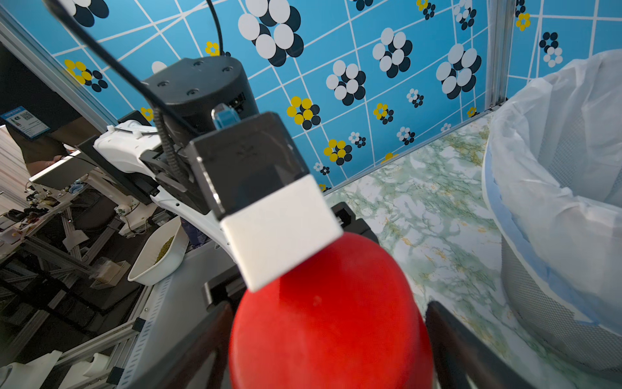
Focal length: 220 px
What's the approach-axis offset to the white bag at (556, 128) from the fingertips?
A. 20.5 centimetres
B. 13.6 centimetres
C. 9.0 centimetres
A. 20.5 centimetres
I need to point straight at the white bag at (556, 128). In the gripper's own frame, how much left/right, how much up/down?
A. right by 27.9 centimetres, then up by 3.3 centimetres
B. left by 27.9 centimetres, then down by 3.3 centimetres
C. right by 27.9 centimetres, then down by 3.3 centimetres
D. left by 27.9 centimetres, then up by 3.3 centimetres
A. right by 27.9 centimetres, then up by 3.3 centimetres
